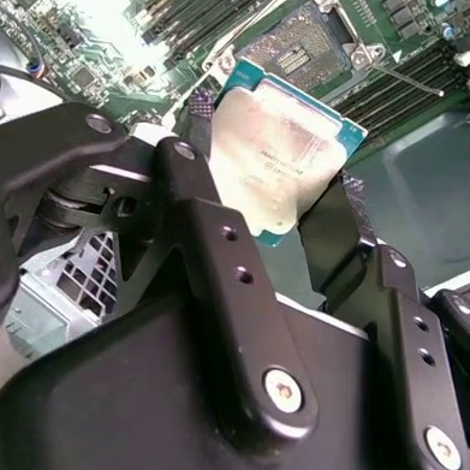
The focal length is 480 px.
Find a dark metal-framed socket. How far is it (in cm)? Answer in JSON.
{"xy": [311, 37], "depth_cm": 30.0}
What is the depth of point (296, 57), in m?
0.308
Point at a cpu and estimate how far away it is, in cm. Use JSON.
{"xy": [281, 158], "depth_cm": 14.5}
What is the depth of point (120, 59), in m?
0.315
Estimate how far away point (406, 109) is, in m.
0.323
